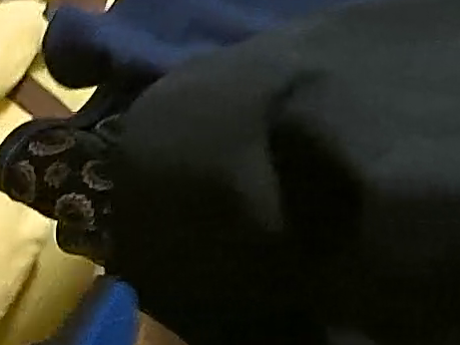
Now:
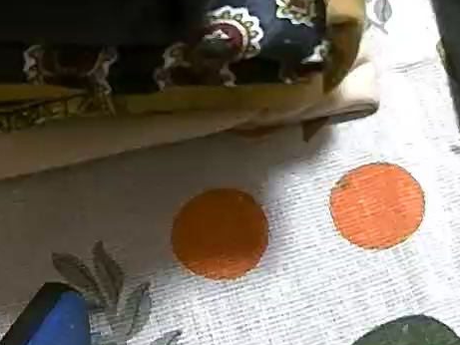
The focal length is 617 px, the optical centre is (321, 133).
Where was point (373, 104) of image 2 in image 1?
out of view
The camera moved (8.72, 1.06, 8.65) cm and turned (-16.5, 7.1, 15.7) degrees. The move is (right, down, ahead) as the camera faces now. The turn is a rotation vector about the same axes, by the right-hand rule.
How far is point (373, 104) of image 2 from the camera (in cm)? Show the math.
Same point in image 1: out of view, so can't triangulate
Depth ≈ 14.1 cm
